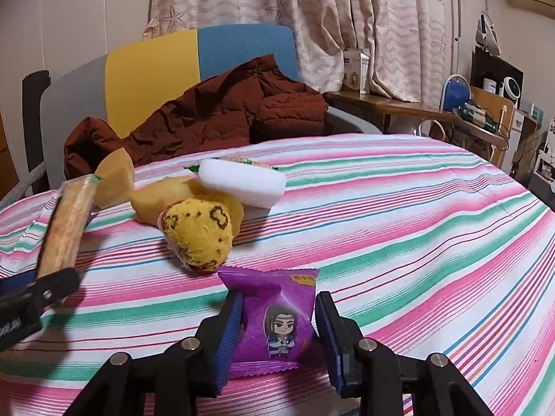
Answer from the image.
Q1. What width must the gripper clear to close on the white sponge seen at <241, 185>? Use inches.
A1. 1.0in

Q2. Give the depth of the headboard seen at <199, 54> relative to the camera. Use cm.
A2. 68.8cm

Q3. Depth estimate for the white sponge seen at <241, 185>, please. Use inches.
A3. 6.1in

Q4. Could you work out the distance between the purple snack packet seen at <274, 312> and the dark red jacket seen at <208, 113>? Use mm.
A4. 832mm

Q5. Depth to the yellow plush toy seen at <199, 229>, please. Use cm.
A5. 15.7cm

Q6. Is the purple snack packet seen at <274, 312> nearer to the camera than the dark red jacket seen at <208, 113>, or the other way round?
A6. the purple snack packet

